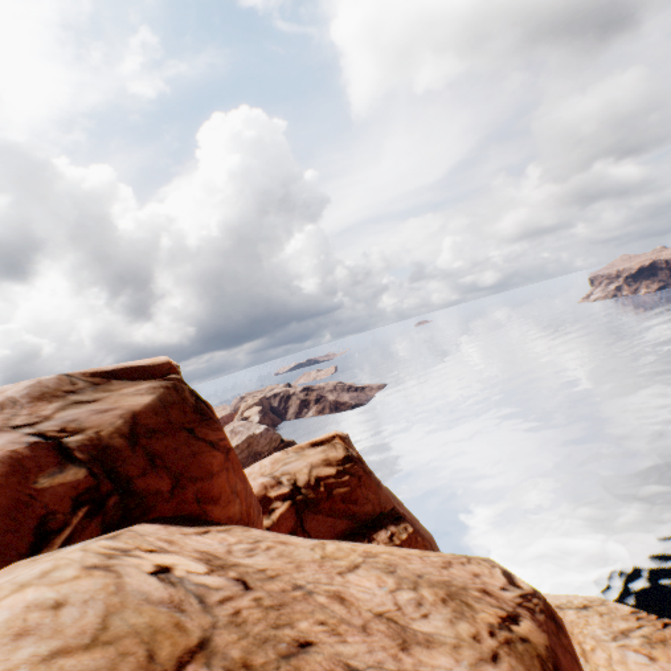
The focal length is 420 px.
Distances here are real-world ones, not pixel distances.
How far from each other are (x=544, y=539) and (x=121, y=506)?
153ft

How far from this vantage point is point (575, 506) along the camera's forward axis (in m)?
46.8

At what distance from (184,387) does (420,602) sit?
8.91 metres

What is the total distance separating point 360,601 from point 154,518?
14.8 feet

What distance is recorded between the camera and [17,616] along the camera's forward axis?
3.54 m

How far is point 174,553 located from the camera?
5989 millimetres

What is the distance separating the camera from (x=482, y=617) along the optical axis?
20.9 ft

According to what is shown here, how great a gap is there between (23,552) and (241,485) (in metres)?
5.85

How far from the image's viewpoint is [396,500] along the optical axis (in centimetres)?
3403

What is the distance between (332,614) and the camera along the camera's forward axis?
5411mm

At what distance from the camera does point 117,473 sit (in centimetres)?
816

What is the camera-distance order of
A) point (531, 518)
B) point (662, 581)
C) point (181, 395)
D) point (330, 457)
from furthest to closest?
point (531, 518) → point (662, 581) → point (330, 457) → point (181, 395)

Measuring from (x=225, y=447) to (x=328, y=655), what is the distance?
7.09 meters

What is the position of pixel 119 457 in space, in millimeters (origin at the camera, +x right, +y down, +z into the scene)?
(-4532, 2603, 8608)

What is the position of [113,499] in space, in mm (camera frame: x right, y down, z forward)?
(-4164, 3110, 7619)

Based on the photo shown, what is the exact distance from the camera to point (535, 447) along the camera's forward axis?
64.4m

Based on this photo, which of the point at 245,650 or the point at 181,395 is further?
the point at 181,395

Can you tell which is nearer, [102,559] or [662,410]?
[102,559]

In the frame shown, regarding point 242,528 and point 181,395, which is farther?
point 181,395

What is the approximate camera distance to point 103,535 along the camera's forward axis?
6737mm

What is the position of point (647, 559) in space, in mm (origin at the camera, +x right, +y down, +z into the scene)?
(27097, 19672, 36254)

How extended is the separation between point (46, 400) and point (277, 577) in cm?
742

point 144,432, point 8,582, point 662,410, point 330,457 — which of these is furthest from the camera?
point 662,410
